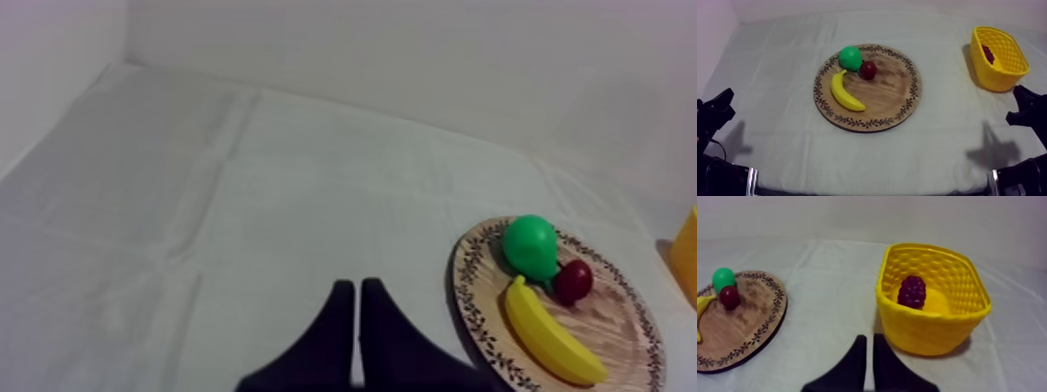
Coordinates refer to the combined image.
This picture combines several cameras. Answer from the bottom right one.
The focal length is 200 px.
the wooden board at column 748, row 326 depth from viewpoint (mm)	330
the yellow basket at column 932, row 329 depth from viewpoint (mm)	266
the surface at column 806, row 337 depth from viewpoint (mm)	340
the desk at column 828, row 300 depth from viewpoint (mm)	421
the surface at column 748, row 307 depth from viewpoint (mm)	368
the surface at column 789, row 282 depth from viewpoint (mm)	461
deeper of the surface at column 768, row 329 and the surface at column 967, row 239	surface at column 967, row 239
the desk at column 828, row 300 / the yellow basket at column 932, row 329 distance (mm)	239
